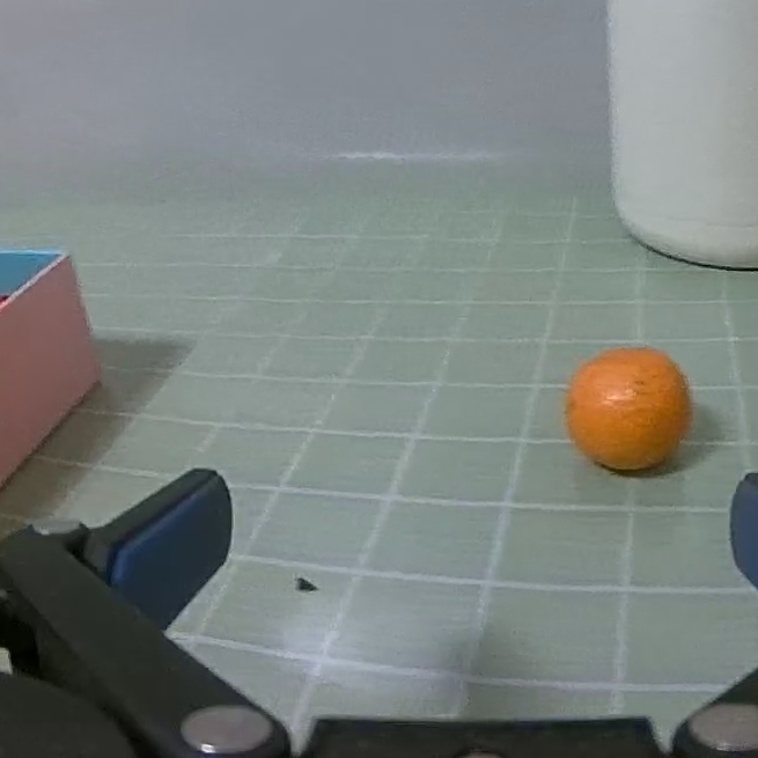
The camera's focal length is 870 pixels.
distant one of the orange fruit at pixel <630, 398>, the white thermos jug:
The white thermos jug.
estimated width of the orange fruit at pixel <630, 398>:
3.7 centimetres.
